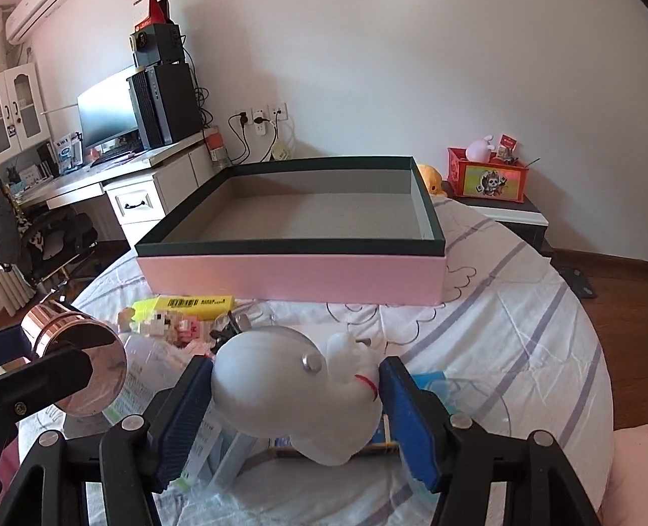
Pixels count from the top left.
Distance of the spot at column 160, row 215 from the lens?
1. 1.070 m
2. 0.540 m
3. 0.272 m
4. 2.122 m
1. 1.070 m
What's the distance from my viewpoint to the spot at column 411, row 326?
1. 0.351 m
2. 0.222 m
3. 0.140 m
2. 0.222 m
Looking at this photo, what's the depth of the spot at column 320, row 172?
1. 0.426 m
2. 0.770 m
1. 0.426 m
